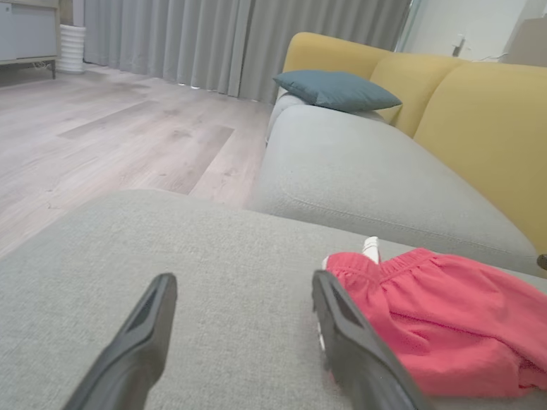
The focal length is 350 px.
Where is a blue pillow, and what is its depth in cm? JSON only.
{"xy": [334, 89], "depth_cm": 157.2}
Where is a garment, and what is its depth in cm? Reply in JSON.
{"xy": [461, 329], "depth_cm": 24.6}
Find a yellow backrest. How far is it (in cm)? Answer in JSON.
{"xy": [538, 125], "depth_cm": 79.2}
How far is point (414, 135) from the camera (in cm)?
152.1
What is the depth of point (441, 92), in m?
1.355
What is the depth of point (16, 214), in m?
1.006
